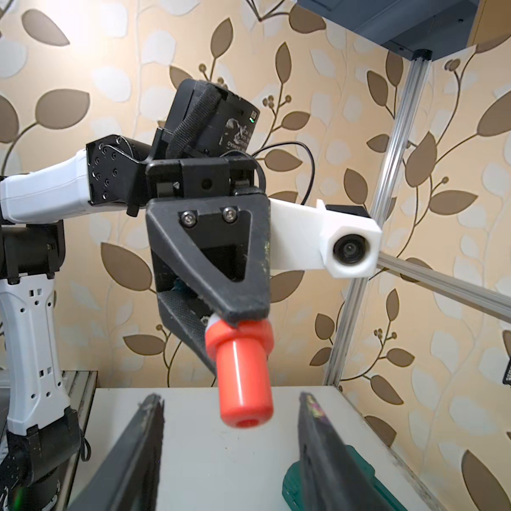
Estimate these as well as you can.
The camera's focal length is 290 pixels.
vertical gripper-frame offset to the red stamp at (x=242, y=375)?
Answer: Up: 1.1 centimeters.
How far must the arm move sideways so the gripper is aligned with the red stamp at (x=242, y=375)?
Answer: Right: 0.3 centimeters.
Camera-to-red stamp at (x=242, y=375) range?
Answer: Approx. 9.4 centimeters.
